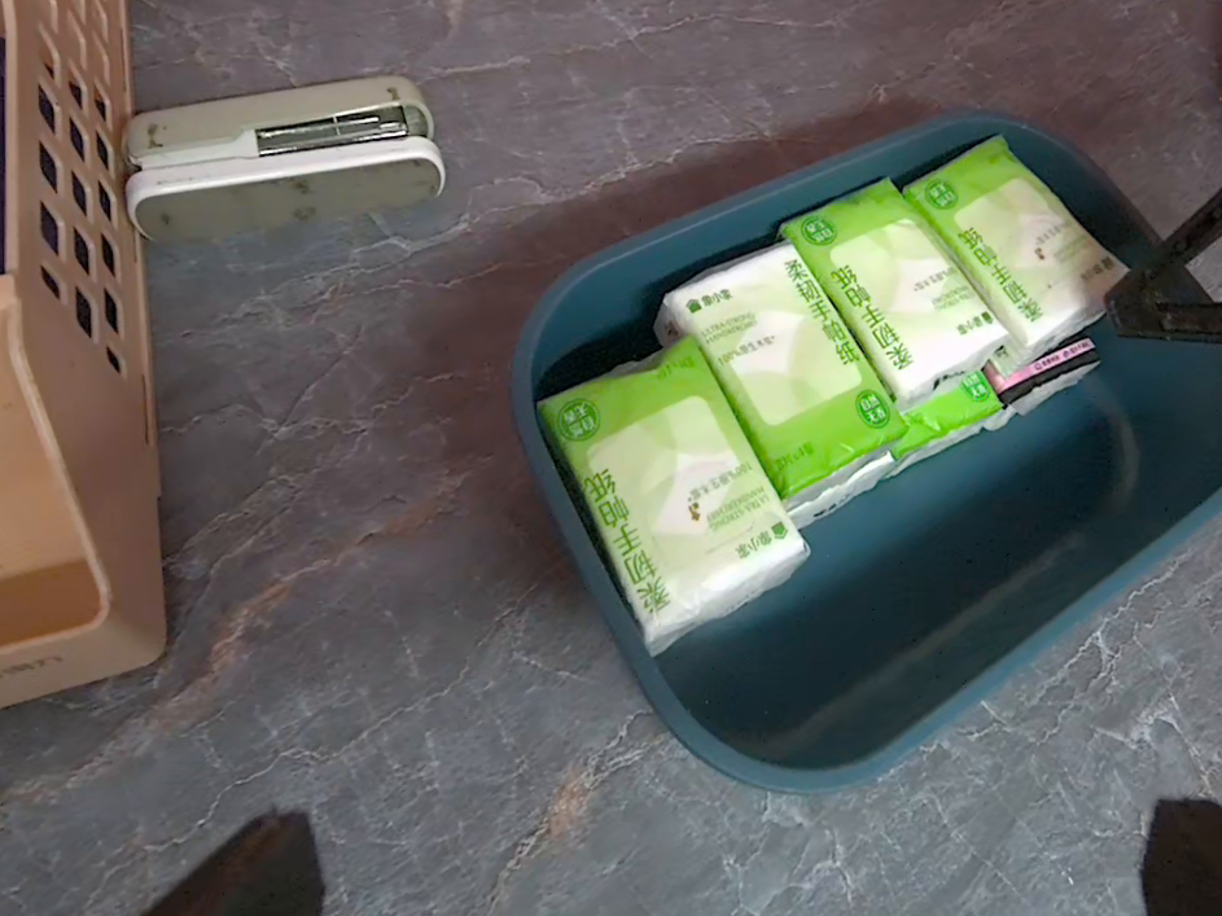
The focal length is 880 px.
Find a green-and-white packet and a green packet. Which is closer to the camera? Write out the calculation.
Green-and-white packet: at (929, 332), depth ≈ 29.7 cm
Green packet: at (696, 531), depth ≈ 24.7 cm
Depths: 24.7 < 29.7
Closer to the camera: green packet
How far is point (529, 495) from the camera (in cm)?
30.6
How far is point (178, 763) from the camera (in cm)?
24.9
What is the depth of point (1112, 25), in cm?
49.6
